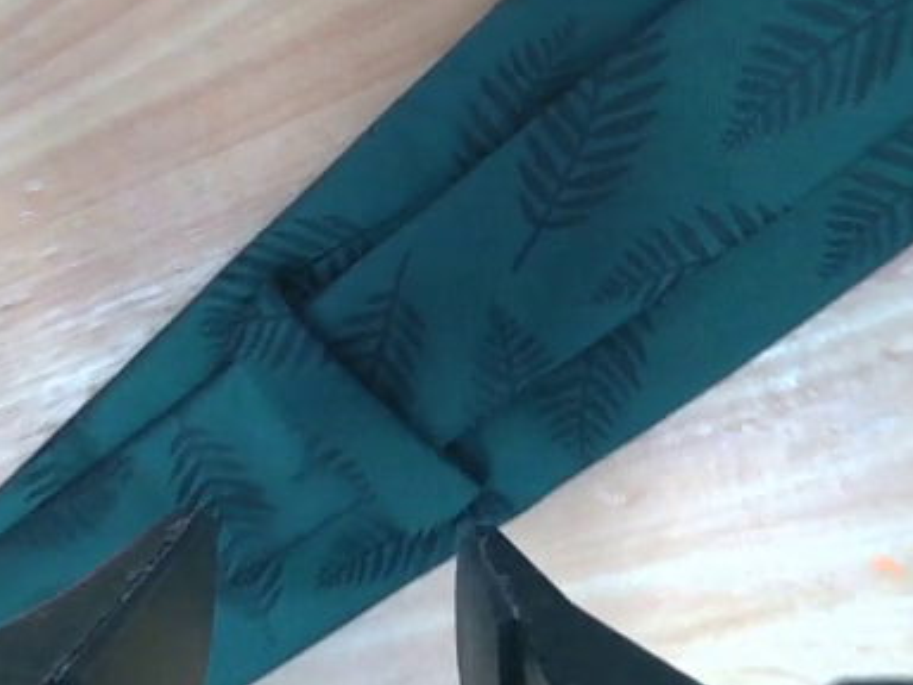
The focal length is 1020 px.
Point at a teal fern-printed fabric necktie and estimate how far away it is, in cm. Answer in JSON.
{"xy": [823, 27], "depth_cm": 14.6}
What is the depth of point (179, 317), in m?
0.18
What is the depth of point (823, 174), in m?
0.15
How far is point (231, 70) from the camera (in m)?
0.16
